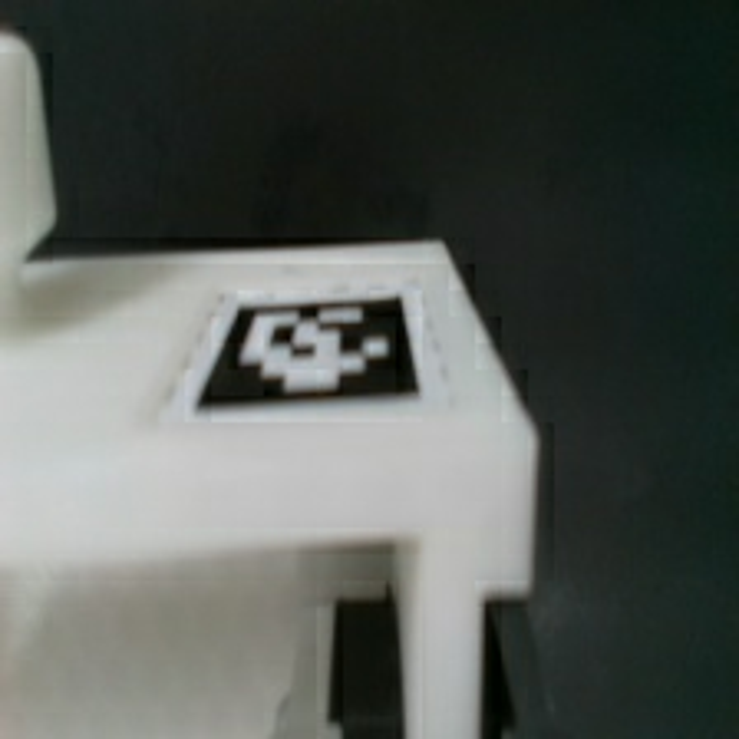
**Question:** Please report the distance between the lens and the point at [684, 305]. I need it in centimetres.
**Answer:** Approx. 13.5 cm

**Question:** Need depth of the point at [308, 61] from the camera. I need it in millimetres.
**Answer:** Approx. 122 mm

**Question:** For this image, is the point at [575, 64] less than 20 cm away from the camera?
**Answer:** Yes

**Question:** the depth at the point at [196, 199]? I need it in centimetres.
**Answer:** Approx. 12.6 cm

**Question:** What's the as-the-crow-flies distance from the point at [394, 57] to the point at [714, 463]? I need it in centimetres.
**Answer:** Approx. 10.7 cm

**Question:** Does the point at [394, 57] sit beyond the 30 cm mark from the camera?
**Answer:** No

